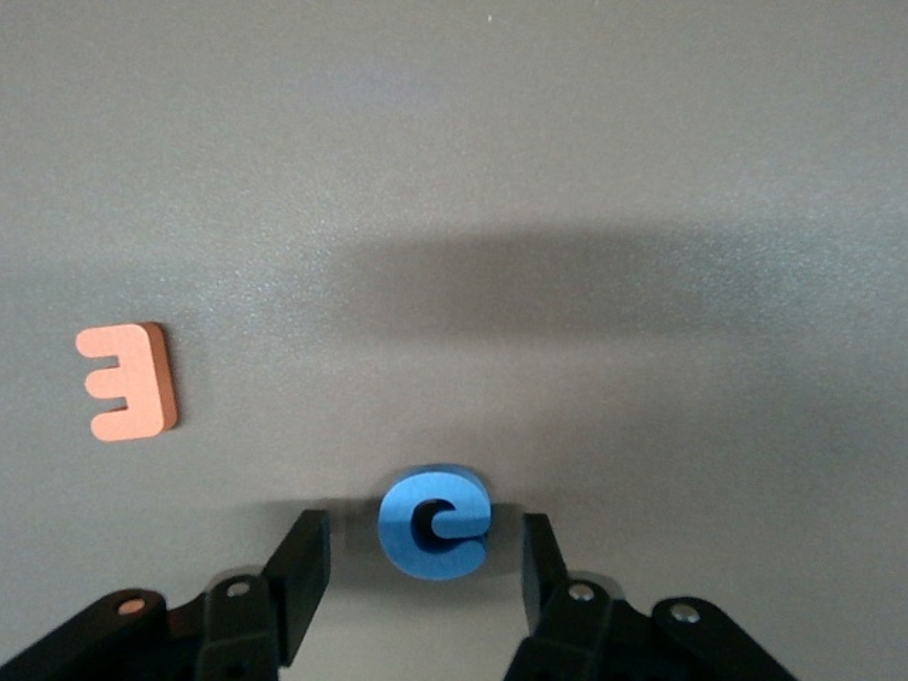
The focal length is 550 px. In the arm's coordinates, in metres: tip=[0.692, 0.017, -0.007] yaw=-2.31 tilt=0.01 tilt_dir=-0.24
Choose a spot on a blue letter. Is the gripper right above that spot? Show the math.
Blue letter: at (432, 525)
Where the gripper would land: (423, 554)
Error right in the picture ≈ 0.003 m
Error up in the picture ≈ 0.011 m
Picture right, in the arm's axes = (cos(yaw), sin(yaw)) = (cos(-2.31), sin(-2.31)) = (-0.674, -0.739)
Picture up, in the arm's axes = (-sin(yaw), cos(yaw)) = (0.739, -0.674)
Move = error right · picture right + error up · picture up = 0.003 · (-0.674, -0.739) + 0.011 · (0.739, -0.674) = (0.006, -0.010) m
Target = tip + move = (0.692, 0.017) + (0.006, -0.010) = (0.698, 0.007) m
Distance to move = √(0.006² + (-0.010)²) = 0.012 m
Lined up (within 0.02 m)? 0.012 < 0.02, so yes
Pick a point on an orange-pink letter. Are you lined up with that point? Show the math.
Orange-pink letter: at (131, 380)
Where the gripper would land: (423, 554)
Error right in the picture ≈ -0.077 m
Error up in the picture ≈ 0.055 m
Picture right, in the arm's axes = (cos(yaw), sin(yaw)) = (cos(-2.31), sin(-2.31)) = (-0.674, -0.739)
Picture up, in the arm's axes = (-sin(yaw), cos(yaw)) = (0.739, -0.674)
Move = error right · picture right + error up · picture up = -0.077 · (-0.674, -0.739) + 0.055 · (0.739, -0.674) = (0.093, 0.020) m
Target = tip + move = (0.692, 0.017) + (0.093, 0.020) = (0.785, 0.037) m
Distance to move = √(0.093² + 0.020²) = 0.095 m
Lined up (within 0.02 m)? 0.095 ≥ 0.02, so no
